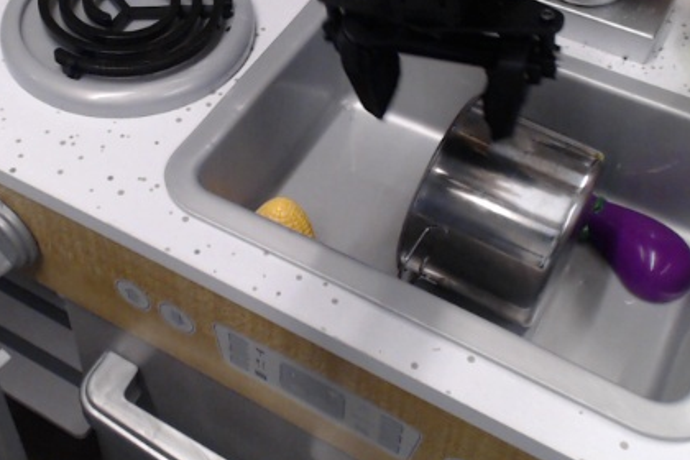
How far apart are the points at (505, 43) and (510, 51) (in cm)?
0.4
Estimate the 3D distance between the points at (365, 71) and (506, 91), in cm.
6.3
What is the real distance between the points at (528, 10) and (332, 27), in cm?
8.6
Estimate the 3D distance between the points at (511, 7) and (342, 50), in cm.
7.5
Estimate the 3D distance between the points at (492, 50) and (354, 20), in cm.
6.0
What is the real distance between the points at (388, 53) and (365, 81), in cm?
2.0
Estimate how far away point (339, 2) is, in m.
0.421
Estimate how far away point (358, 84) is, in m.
0.447
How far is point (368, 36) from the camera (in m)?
0.428
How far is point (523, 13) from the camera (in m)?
0.395
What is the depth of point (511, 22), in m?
0.394
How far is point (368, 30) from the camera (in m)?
0.431
